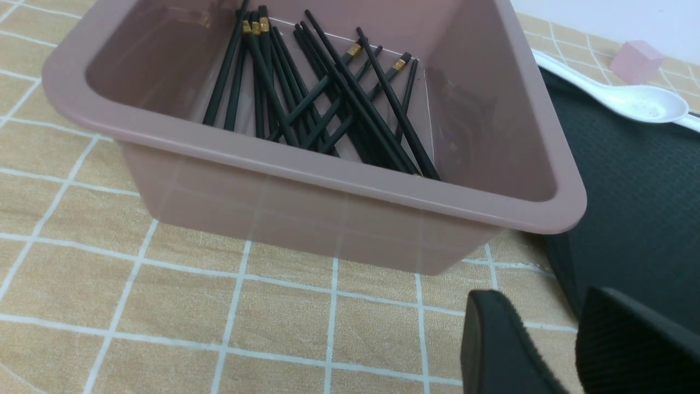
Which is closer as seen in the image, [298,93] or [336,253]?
[336,253]

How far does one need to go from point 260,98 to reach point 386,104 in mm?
100

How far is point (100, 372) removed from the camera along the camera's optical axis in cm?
20.1

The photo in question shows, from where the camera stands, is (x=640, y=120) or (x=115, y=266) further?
(x=640, y=120)

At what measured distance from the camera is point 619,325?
0.334 ft

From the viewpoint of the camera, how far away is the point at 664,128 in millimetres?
459

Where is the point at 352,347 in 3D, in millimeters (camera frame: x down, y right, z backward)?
(70, 0, -238)

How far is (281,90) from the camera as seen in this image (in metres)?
0.359

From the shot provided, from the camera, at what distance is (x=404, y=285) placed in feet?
0.889

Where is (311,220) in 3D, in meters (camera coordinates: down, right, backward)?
(0.008, -0.019, -0.230)

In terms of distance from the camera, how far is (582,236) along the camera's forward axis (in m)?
0.327

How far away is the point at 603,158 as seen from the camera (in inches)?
15.73

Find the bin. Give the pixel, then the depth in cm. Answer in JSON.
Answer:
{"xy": [350, 170], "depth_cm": 18.4}

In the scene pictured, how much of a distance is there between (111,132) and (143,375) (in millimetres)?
102

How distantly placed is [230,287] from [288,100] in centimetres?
15.3

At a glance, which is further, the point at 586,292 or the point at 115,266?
the point at 586,292

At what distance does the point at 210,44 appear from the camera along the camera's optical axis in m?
0.349

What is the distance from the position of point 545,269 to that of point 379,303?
0.117m
